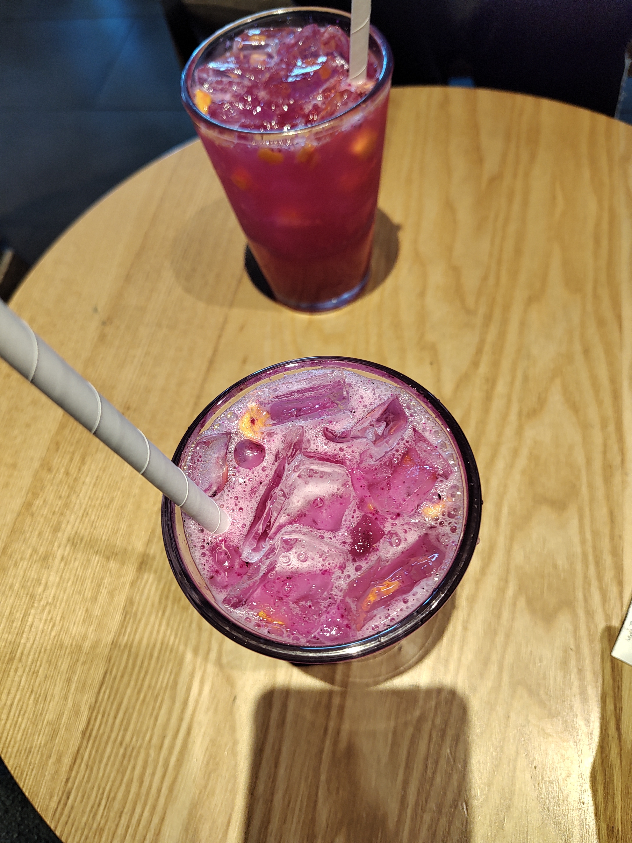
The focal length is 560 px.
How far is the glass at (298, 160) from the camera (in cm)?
29.4
